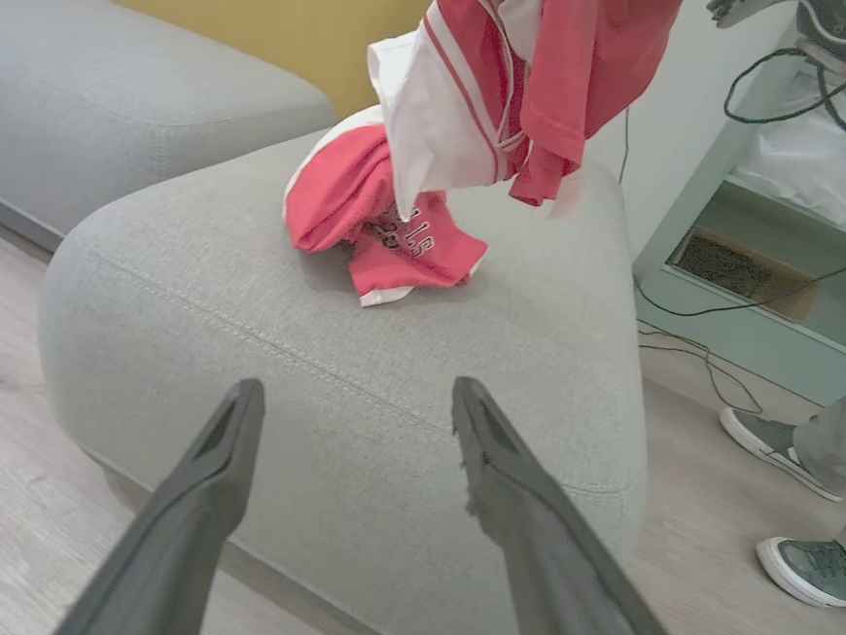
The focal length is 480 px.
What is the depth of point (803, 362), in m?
1.236
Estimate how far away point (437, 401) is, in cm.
33.7
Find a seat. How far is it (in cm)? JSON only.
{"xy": [335, 322], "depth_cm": 36.1}
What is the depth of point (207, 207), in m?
0.437
